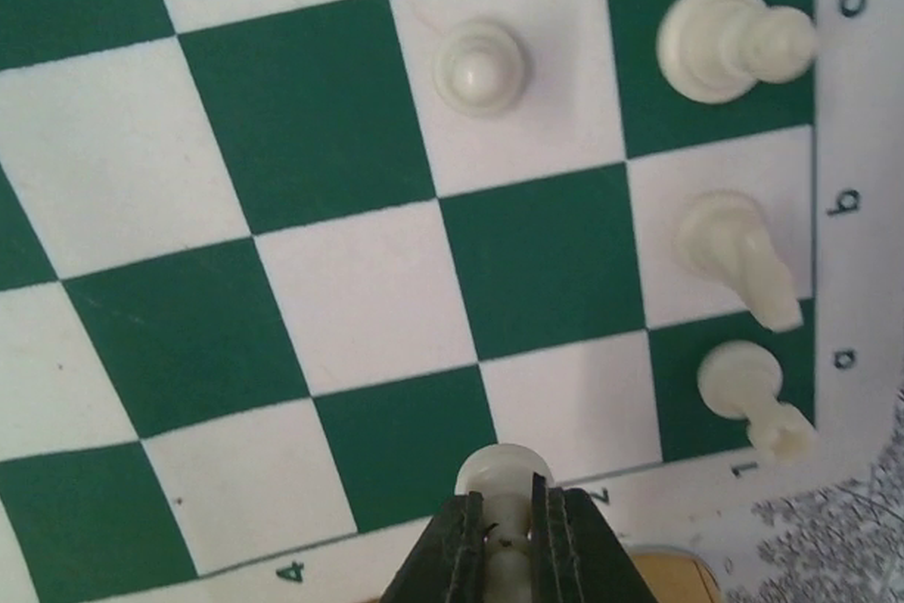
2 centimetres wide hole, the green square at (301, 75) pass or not no
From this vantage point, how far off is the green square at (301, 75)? 11.2 centimetres
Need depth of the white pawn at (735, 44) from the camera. 9.3 centimetres
